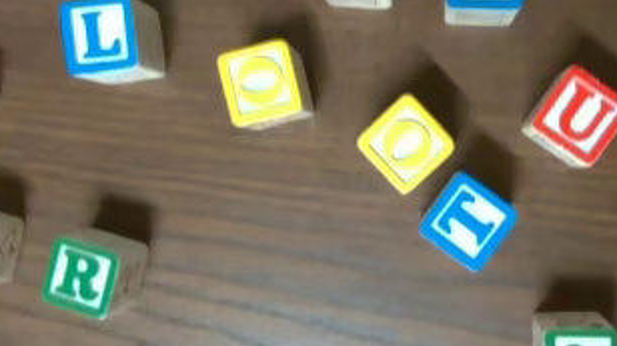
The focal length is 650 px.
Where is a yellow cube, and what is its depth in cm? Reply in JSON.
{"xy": [405, 143], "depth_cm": 26.1}
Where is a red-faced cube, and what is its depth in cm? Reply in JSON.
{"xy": [573, 123], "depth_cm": 25.7}
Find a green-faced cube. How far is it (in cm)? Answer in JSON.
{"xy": [93, 283], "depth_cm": 27.4}
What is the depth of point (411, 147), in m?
0.262
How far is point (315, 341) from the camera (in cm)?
30.2
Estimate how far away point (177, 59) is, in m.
0.294
